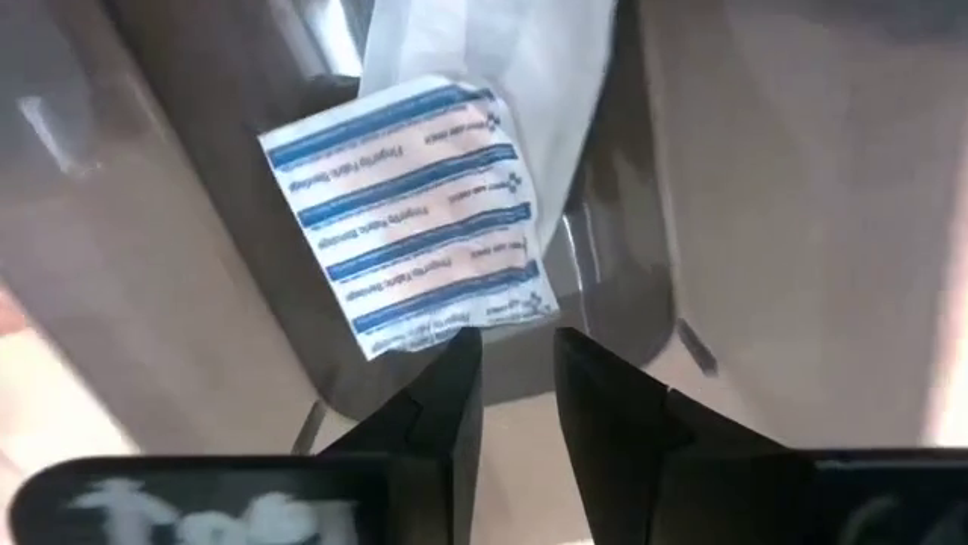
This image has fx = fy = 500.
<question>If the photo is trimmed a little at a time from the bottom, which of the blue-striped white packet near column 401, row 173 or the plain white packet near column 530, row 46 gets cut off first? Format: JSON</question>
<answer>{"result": "the blue-striped white packet"}</answer>
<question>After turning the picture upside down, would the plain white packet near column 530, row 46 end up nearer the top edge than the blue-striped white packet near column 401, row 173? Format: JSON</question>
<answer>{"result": "no"}</answer>
